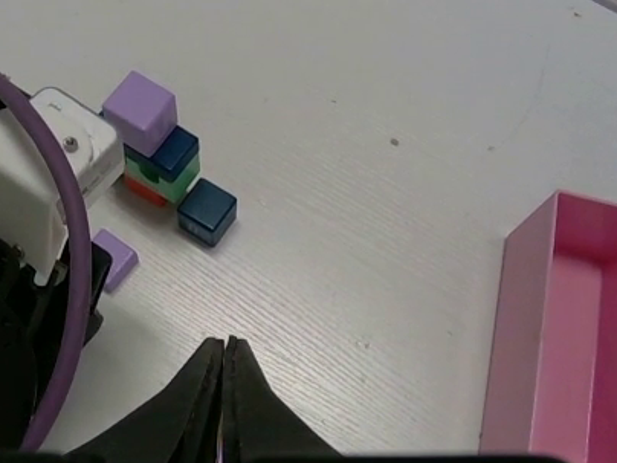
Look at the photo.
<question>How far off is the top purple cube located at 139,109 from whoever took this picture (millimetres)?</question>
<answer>~327 mm</answer>
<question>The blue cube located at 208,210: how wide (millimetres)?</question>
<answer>~34 mm</answer>
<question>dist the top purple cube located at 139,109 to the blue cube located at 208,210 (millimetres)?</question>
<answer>~88 mm</answer>
